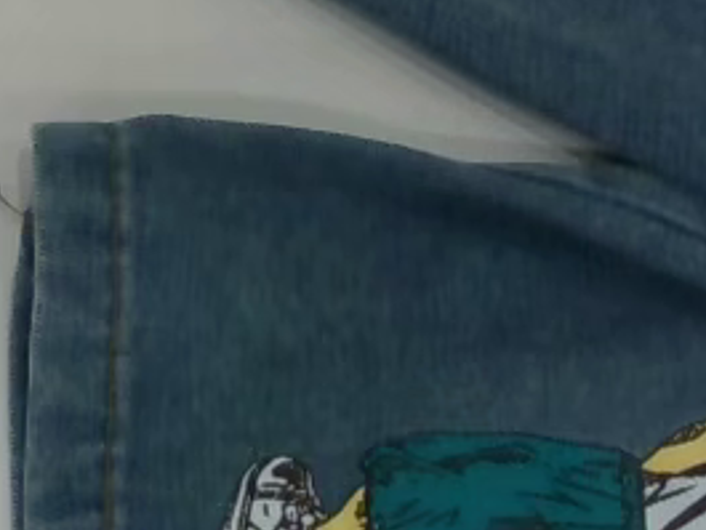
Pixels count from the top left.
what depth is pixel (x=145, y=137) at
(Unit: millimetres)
Maybe 327mm.
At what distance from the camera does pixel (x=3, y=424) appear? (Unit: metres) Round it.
Looks like 0.30m.
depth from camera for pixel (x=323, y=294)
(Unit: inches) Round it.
I'd estimate 13in.
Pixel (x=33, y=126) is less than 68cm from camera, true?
yes
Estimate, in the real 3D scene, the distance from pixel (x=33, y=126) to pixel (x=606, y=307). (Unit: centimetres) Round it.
Around 12cm.
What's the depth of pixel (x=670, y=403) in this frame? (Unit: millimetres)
Estimated at 338mm.
